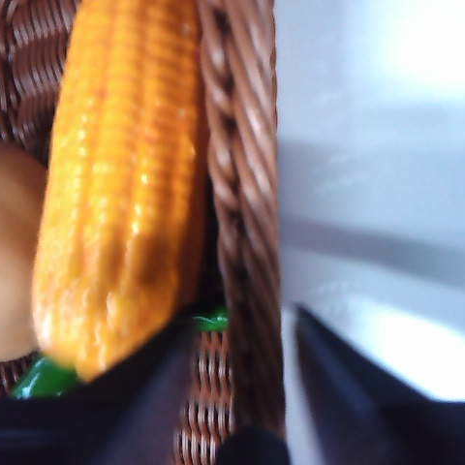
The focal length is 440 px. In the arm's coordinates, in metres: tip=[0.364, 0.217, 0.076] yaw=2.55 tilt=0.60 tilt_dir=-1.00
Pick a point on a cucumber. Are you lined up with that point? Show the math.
Cucumber: at (44, 380)
Going straight down, the gripper lands at: (323, 290)
Offset right in the picture ≈ -0.079 m
Offset up in the picture ≈ -0.030 m
Picture right, in the arm's axes = (cos(yaw), sin(yaw)) = (cos(2.55), sin(2.55)) = (-0.830, 0.558)
Picture up, in the arm's axes = (-sin(yaw), cos(yaw)) = (-0.558, -0.830)
Move = offset right * picture right + offset up * picture up = -0.079 * (-0.830, 0.558) + (-0.030) * (-0.558, -0.830) = (0.082, -0.019) m
Goal = tip + move = (0.364, 0.217) + (0.082, -0.019) = (0.446, 0.198) m
Length of the move = sqrt(0.082^2 + (-0.019)^2) = 0.084 m
Lined up (within 0.02 m)? 0.084 >= 0.02, so no
